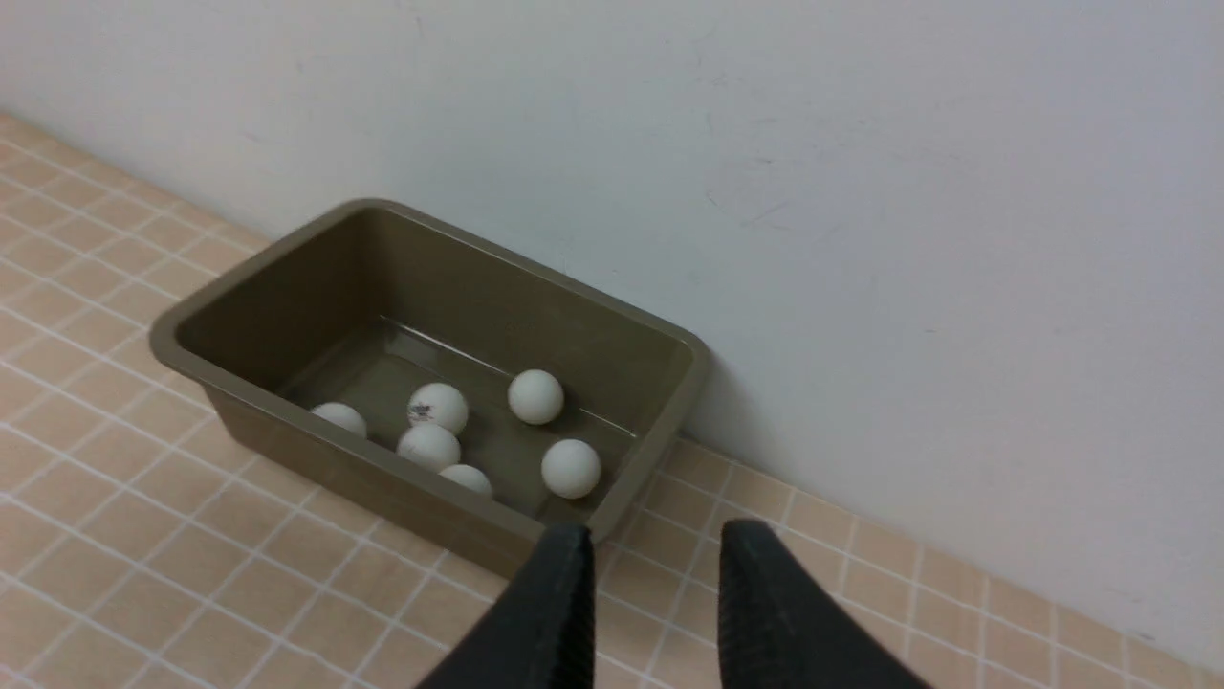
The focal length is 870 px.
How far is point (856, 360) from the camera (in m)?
0.58
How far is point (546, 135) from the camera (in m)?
0.59
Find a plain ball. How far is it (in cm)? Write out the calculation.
Pixel: (537, 398)
Edges: (508, 397), (563, 397)
Span in the image = 563 - 508 = 55 px
Real span: about 4.0 cm
Depth = focal length * real span / span in the image = 870 * 4.0 / 55 = 63.3 cm
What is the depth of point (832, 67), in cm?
48.5
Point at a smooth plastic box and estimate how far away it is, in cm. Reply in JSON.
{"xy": [380, 304], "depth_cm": 69.7}
